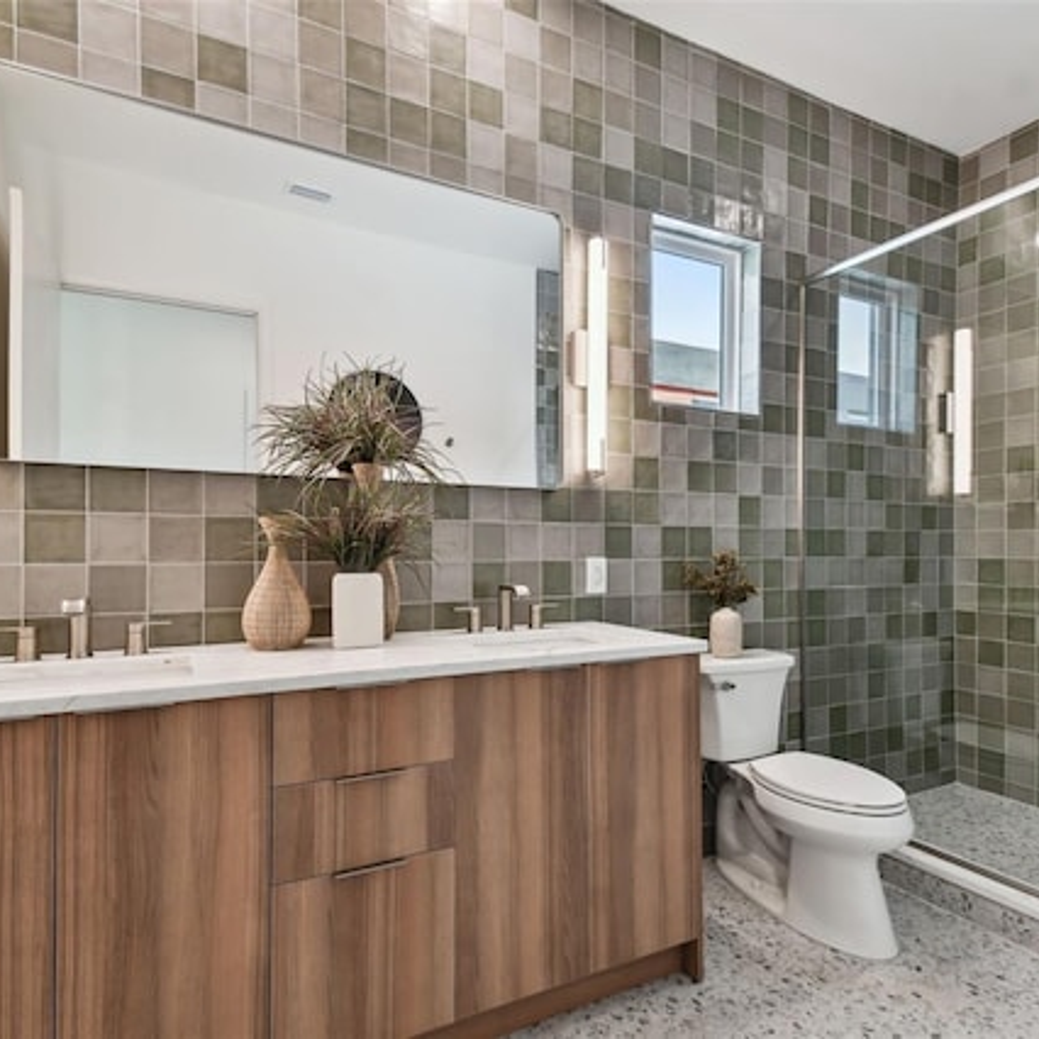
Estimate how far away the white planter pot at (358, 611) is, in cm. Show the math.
Edges: (358, 573), (358, 648)
Real span ≈ 17.4 cm
Apparent span = 648 - 573 = 75 px
Focal length ≈ 710 px
Distance from the camera = focal length * real span / apparent span = 710 * 17.4 / 75 = 164.7 cm
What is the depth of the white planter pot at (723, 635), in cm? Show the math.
Edges: (726, 606), (726, 657)
Real span ≈ 16.7 cm
Apparent span = 657 - 606 = 51 px
Distance from the camera = focal length * real span / apparent span = 710 * 16.7 / 51 = 232.5 cm
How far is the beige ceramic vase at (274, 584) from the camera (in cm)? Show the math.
Edges: (272, 516), (272, 650)
Real span ≈ 30.3 cm
Apparent span = 650 - 516 = 134 px
Distance from the camera = focal length * real span / apparent span = 710 * 30.3 / 134 = 160.5 cm
